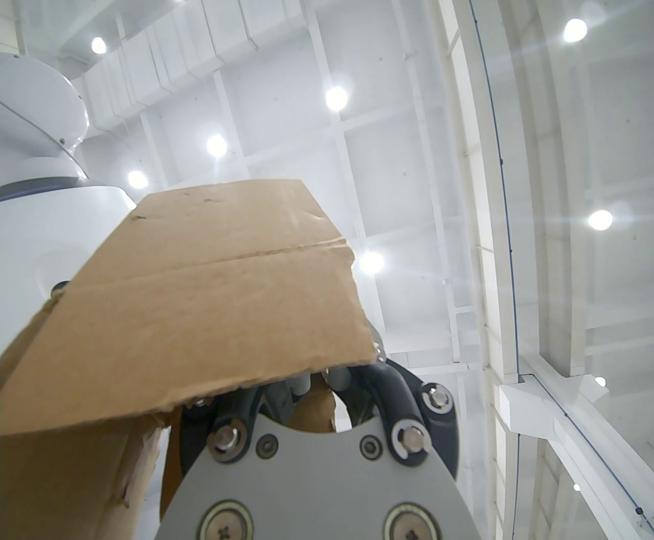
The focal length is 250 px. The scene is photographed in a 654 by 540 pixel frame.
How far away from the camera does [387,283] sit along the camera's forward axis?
570.8cm

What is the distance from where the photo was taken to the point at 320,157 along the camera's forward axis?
5.121 metres

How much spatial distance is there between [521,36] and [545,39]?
433mm

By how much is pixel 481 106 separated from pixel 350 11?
3.090 metres

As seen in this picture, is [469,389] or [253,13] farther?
[469,389]

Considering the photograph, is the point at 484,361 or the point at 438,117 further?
the point at 484,361

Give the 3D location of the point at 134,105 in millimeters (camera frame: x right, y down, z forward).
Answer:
(-3986, -3714, 4971)

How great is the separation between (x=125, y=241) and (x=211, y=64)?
6.605 metres

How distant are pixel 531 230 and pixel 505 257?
684mm

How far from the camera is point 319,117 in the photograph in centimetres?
490.2

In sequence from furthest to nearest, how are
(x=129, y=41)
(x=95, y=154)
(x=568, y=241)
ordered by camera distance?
(x=95, y=154)
(x=129, y=41)
(x=568, y=241)

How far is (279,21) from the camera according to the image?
424.6cm

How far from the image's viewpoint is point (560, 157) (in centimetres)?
356.8

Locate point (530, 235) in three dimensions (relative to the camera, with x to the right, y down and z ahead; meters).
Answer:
(3.701, -0.726, 4.109)

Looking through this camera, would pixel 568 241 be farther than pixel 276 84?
No

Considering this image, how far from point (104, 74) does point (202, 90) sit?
85.59 inches

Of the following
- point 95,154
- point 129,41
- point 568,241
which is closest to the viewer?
point 568,241

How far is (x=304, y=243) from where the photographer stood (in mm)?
79

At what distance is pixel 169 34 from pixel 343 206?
4.915m

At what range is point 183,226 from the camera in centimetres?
8.8

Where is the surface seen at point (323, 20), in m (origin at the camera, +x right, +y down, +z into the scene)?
(0.100, -4.871, 4.347)

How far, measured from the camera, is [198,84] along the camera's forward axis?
4.983 m

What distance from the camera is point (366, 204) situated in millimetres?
5293
